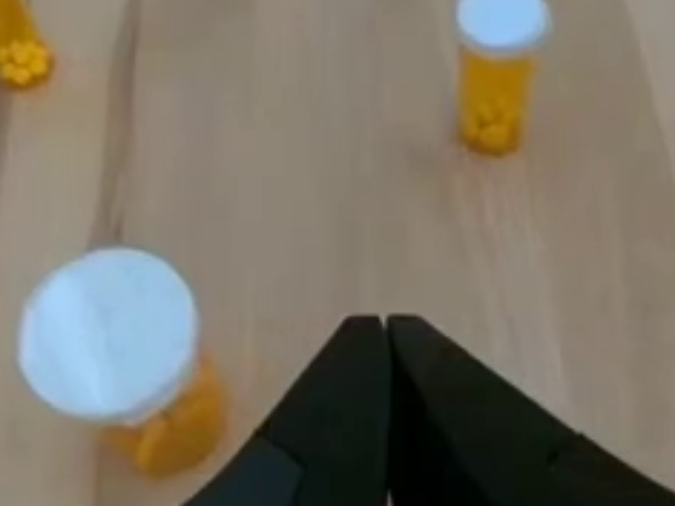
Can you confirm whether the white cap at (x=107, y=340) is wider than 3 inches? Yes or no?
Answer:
No
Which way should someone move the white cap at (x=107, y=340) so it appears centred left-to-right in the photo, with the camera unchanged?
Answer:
Right
